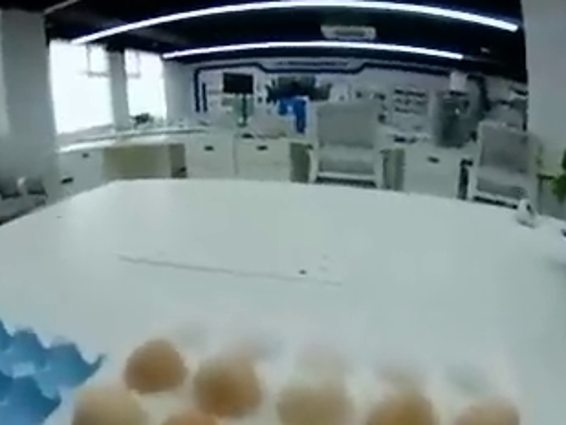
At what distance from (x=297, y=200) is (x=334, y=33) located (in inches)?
242.55

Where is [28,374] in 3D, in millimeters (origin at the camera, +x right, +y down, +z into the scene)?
(-171, 106, 201)

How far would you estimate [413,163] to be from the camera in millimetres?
2571

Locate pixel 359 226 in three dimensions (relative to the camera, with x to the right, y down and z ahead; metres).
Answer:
(0.140, 0.022, 0.693)

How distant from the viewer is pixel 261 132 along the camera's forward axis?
9.194 feet

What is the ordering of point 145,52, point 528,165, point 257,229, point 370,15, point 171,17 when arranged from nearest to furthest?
1. point 257,229
2. point 528,165
3. point 171,17
4. point 370,15
5. point 145,52

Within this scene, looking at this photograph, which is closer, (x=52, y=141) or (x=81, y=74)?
(x=52, y=141)

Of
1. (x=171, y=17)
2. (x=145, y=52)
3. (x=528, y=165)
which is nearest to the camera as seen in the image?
(x=528, y=165)

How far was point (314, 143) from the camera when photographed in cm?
261.3

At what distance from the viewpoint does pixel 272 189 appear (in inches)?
38.99

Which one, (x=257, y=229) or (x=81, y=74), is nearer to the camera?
(x=257, y=229)

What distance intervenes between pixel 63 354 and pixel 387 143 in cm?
276.6

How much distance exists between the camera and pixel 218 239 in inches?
23.75

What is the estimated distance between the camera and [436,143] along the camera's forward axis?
10.220 feet

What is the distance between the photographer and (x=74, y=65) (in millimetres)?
5055

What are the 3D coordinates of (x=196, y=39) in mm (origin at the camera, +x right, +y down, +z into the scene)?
(-1419, -3276, 6534)

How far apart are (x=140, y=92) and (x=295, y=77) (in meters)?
2.670

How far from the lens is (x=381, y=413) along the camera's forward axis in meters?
0.185

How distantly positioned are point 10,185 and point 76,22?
3705 millimetres

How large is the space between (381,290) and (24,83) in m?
4.615

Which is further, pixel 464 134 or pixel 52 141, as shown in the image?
pixel 52 141

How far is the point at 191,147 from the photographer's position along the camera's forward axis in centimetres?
283.7

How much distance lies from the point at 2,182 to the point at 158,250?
2.497 meters
